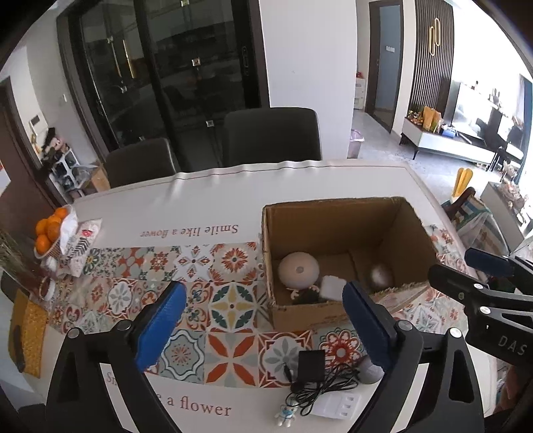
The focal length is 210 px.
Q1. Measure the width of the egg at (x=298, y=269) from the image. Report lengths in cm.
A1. 7.1 cm.

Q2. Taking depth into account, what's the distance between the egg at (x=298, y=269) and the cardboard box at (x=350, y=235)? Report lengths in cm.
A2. 10.9 cm.

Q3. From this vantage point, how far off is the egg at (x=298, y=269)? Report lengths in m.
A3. 0.331 m.

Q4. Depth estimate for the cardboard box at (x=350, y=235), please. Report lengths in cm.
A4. 33.6 cm.

